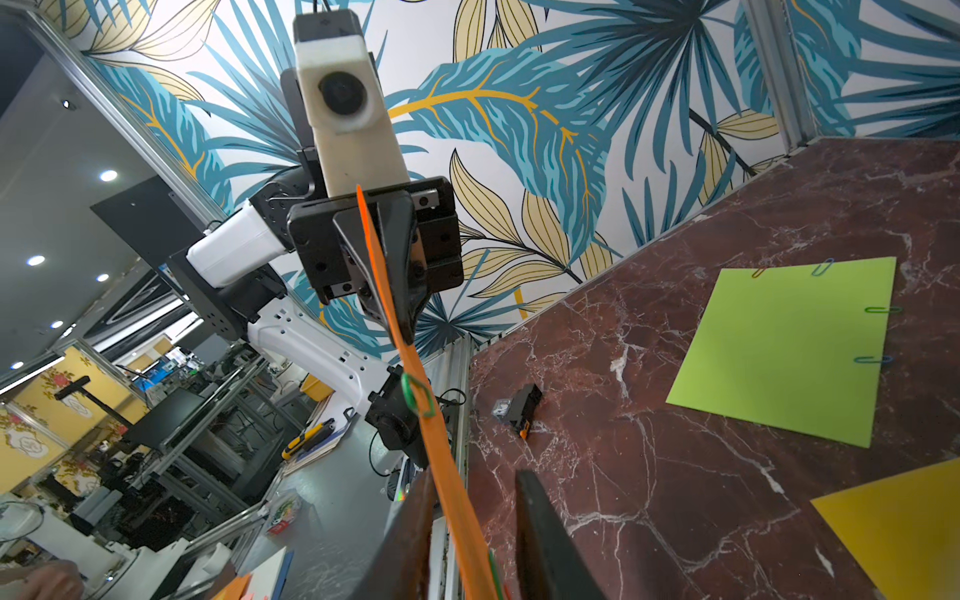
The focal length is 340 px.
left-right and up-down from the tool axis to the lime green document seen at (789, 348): right by 31 cm; down by 11 cm
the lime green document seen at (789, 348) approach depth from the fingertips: 22 cm
